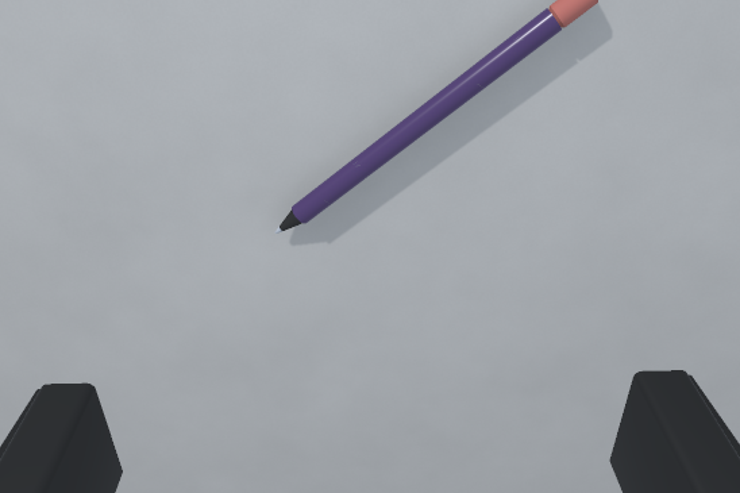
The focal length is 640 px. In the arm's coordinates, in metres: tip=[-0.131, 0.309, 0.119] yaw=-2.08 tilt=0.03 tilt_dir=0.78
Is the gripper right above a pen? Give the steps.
Pen: at (446, 101)
Where the gripper would land: (372, 111)
Offset right in the picture ≈ 0.025 m
Offset up in the picture ≈ 0.006 m
Picture right, in the arm's axes = (cos(yaw), sin(yaw)) = (cos(-2.08), sin(-2.08)) = (-0.487, -0.873)
Picture up, in the arm's axes = (-sin(yaw), cos(yaw)) = (0.873, -0.487)
Move = offset right · picture right + offset up · picture up = 0.025 · (-0.487, -0.873) + 0.006 · (0.873, -0.487) = (-0.007, -0.025) m
Goal = tip + move = (-0.131, 0.309) + (-0.007, -0.025) = (-0.138, 0.284) m
Distance to move = √((-0.007)² + (-0.025)²) = 0.026 m
Lined up (within 0.02 m)? 0.026 ≥ 0.02, so no
